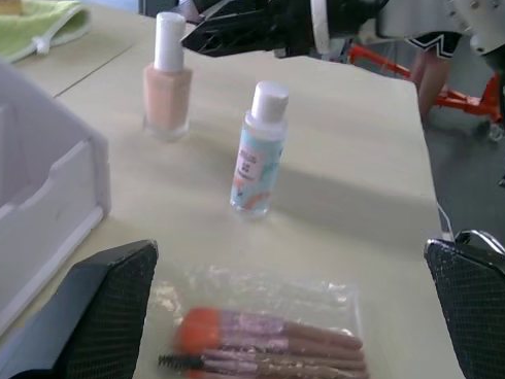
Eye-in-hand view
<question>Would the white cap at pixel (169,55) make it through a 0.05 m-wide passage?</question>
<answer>Yes.</answer>
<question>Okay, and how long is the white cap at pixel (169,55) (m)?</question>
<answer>0.05 m.</answer>
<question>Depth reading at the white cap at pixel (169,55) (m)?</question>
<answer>0.34 m.</answer>
